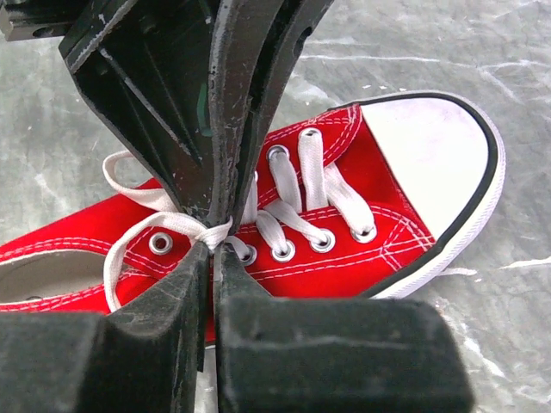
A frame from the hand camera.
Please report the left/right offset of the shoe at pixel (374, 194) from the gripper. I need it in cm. right: 6
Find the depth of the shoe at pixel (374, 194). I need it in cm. 15
